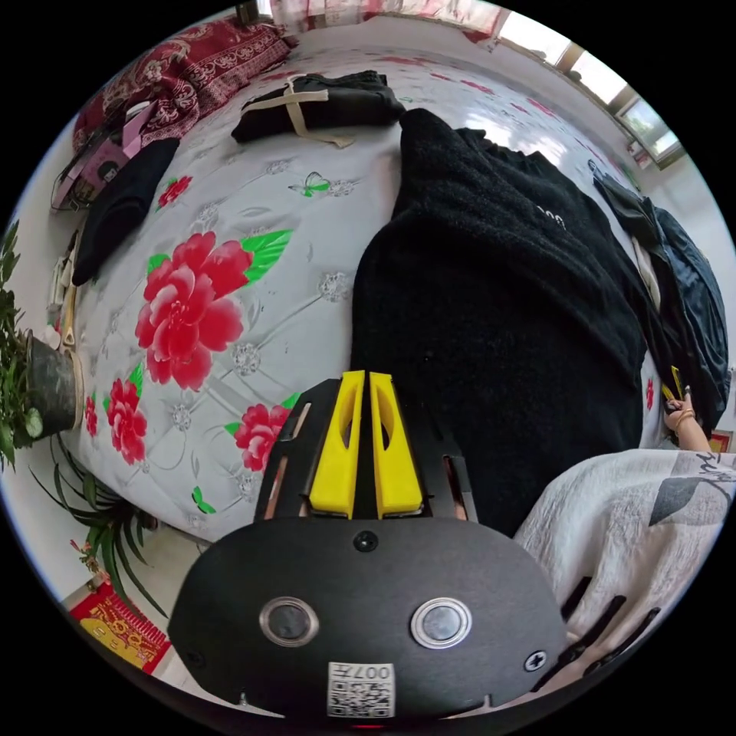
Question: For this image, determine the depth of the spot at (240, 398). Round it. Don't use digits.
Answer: Seventeen centimetres

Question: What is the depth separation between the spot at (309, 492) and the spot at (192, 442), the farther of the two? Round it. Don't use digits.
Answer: Eleven centimetres

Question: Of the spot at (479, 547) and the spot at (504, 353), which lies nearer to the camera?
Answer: The spot at (479, 547)

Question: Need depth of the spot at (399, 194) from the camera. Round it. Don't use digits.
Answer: Eighteen centimetres

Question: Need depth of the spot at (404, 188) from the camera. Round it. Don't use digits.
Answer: Seventeen centimetres

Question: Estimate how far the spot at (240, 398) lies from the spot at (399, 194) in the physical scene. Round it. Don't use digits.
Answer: Twenty-six centimetres

